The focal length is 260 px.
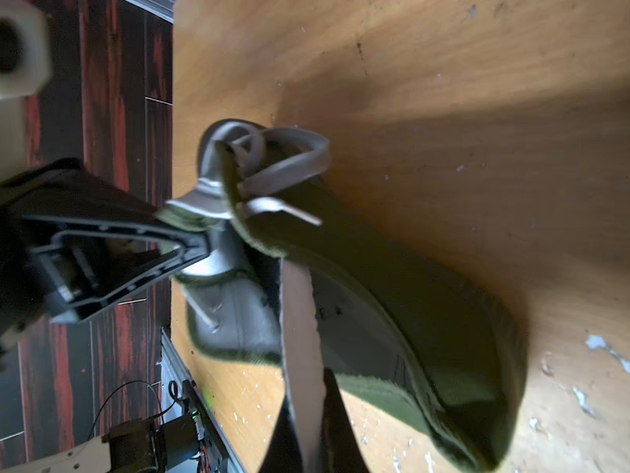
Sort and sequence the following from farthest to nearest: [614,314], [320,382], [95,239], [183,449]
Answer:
[183,449] → [95,239] → [614,314] → [320,382]

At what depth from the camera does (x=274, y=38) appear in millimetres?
273

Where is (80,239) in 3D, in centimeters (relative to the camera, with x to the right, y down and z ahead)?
(-11.9, 0.1, 12.8)

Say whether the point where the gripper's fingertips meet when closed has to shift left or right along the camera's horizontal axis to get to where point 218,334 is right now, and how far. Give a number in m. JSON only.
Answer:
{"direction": "left", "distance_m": 0.053}

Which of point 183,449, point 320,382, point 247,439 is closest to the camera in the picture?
point 320,382

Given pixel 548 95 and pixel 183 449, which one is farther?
pixel 183 449

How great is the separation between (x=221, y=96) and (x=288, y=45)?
0.158 m

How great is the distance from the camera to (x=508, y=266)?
0.443ft

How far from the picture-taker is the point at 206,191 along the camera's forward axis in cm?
13.0

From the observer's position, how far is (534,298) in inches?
5.06

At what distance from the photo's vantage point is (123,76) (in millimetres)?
555

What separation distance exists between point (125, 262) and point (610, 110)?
0.775 ft

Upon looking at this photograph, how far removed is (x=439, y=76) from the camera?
15.6 centimetres

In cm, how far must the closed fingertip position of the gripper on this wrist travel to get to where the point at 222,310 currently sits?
8.2

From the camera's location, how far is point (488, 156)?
0.140 meters

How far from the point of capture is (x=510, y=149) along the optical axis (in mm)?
133

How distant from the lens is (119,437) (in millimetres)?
381

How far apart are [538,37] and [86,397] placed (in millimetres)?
951

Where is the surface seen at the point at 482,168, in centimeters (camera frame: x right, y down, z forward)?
(8.7, -3.3, 14.2)

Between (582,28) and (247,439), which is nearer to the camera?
(582,28)

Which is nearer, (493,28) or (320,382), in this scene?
(320,382)

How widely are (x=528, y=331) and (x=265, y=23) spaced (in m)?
0.338

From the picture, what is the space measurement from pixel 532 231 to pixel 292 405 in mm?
129

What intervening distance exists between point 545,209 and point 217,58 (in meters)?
0.423

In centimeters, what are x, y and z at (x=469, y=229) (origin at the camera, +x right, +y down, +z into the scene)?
(8.3, -0.4, 14.7)

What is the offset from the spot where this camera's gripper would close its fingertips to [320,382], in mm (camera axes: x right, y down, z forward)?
(6, -10, -18)

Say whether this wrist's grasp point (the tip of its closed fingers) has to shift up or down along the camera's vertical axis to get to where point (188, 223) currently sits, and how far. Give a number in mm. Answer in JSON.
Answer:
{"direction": "up", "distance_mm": 56}
